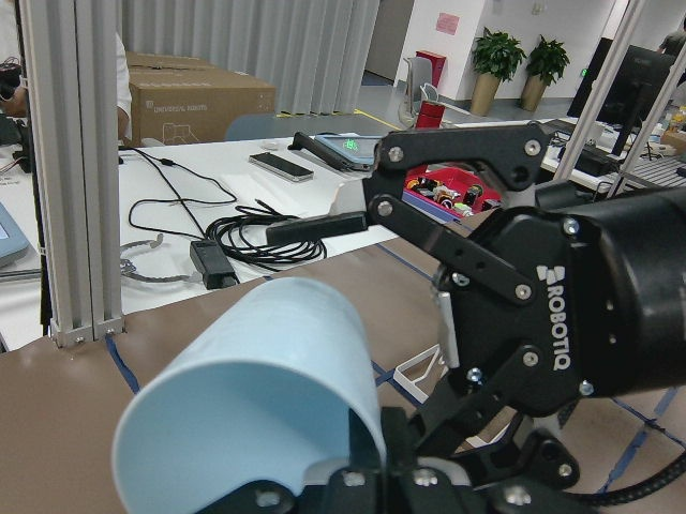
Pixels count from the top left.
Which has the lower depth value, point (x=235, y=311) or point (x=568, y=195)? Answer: point (x=235, y=311)
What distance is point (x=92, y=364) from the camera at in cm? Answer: 50.9 cm
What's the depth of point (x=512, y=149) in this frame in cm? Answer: 17.7 cm
